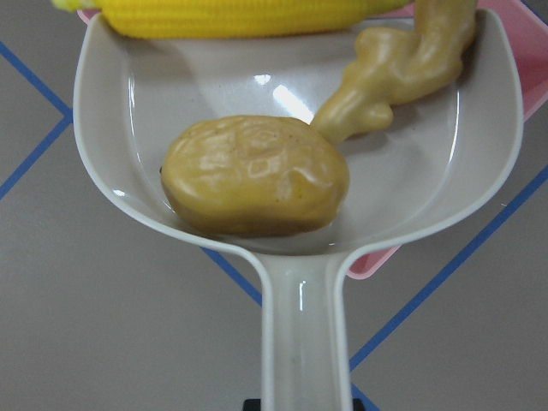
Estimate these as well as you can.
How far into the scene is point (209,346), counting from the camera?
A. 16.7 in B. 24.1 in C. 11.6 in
A. 16.7 in
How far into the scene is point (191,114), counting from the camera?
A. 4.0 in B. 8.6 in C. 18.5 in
B. 8.6 in
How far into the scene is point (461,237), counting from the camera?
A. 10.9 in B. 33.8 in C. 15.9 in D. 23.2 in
C. 15.9 in
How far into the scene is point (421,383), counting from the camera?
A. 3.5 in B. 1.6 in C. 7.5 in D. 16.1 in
D. 16.1 in
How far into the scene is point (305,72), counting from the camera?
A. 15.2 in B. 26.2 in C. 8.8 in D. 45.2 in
C. 8.8 in
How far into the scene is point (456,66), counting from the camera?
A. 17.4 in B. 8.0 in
B. 8.0 in
